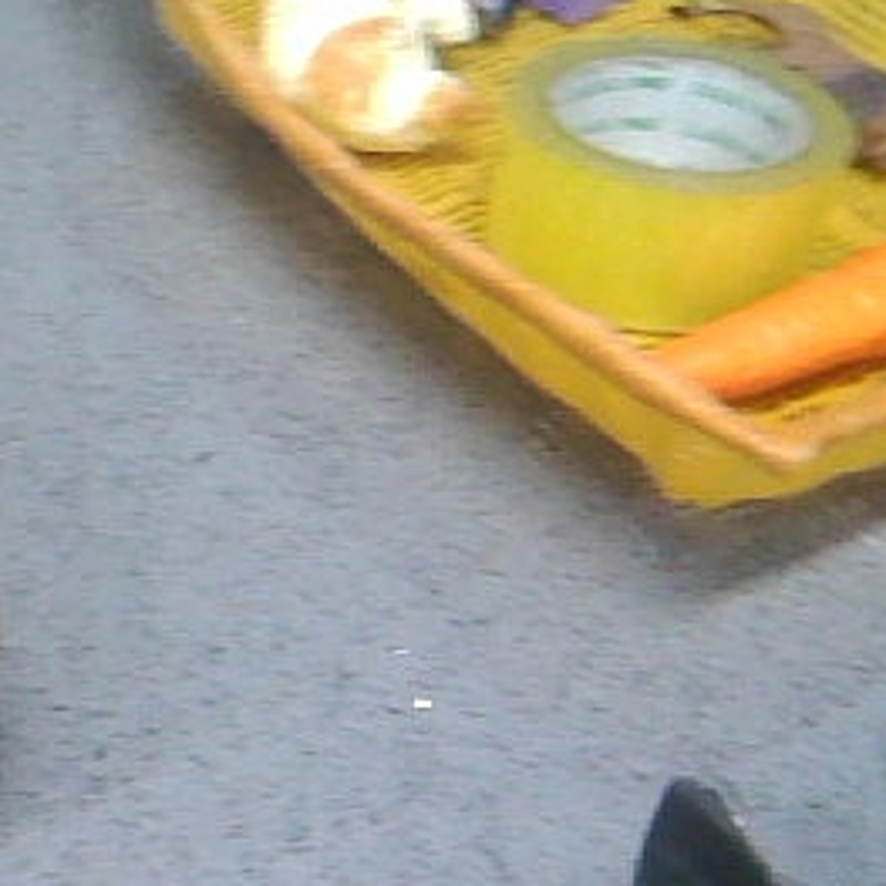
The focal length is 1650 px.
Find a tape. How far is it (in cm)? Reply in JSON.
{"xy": [668, 180], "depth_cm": 50.3}
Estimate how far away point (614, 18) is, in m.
0.681
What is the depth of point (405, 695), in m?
0.426
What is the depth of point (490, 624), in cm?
44.6
